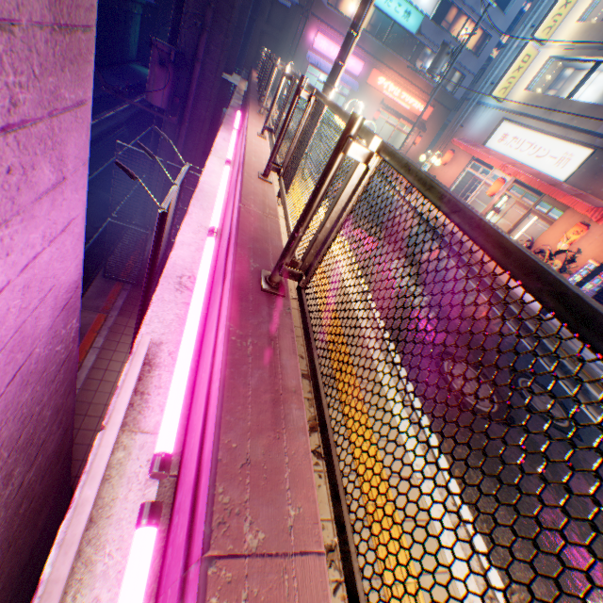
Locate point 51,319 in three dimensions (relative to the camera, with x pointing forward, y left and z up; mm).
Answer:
(2357, 1956, -144)

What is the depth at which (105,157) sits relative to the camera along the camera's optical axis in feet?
65.7

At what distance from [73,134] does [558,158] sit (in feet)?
61.0

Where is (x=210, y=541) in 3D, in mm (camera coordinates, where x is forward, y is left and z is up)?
(1077, 325, -857)

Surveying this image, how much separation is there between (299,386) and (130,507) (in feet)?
3.67

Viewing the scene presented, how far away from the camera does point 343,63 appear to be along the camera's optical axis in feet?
16.9

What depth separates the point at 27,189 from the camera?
1.56 m

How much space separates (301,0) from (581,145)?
22.3 m

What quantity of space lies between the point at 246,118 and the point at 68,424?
739cm

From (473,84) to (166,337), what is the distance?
47.5 meters

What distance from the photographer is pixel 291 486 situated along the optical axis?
134cm

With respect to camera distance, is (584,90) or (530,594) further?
(584,90)

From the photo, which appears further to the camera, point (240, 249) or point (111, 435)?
point (240, 249)

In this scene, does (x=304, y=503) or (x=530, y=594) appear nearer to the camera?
(x=530, y=594)

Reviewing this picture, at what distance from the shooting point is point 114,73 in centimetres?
2992

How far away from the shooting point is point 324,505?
2.36 m

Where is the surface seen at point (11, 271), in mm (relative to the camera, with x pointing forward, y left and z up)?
(1631, 1567, 161)

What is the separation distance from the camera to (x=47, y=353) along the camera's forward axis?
2488mm

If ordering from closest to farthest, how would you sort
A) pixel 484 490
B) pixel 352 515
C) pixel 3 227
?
pixel 3 227 < pixel 352 515 < pixel 484 490

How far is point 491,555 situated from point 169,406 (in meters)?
3.47

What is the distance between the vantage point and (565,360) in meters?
7.75

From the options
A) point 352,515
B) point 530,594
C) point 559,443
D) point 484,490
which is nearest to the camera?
point 530,594

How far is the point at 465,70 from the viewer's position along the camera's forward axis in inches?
1054
